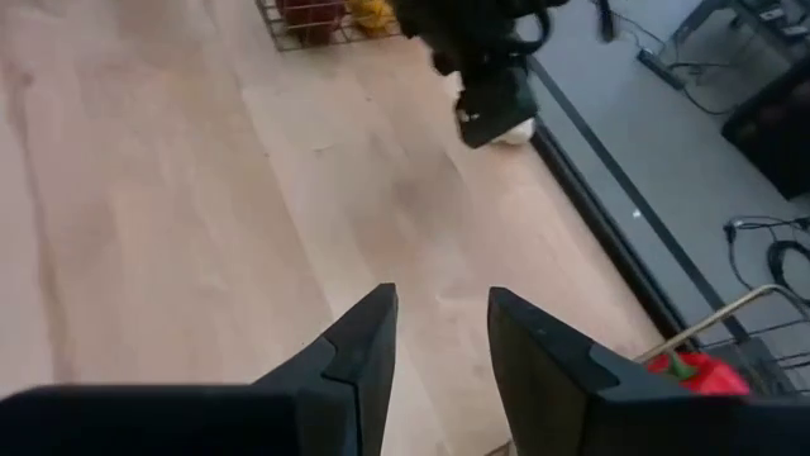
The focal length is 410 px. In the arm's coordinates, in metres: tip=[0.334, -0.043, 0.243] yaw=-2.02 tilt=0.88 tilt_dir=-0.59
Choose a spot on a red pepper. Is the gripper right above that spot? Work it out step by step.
Red pepper: at (704, 374)
Spot straight below the gripper: (369, 404)
Offset right in the picture ≈ 0.273 m
Offset up in the picture ≈ 0.023 m
Picture right, in the arm's axes = (cos(yaw), sin(yaw)) = (cos(-2.02), sin(-2.02)) = (-0.434, -0.901)
Picture up, in the arm's axes = (-sin(yaw), cos(yaw)) = (0.901, -0.434)
Move = offset right × picture right + offset up × picture up = 0.273 × (-0.434, -0.901) + 0.023 × (0.901, -0.434) = (-0.098, -0.256) m
Target = tip + move = (0.334, -0.043) + (-0.098, -0.256) = (0.236, -0.299) m
Length of the move = √((-0.098)² + (-0.256)²) = 0.274 m
Lined up (within 0.02 m)? 0.274 ≥ 0.02, so no
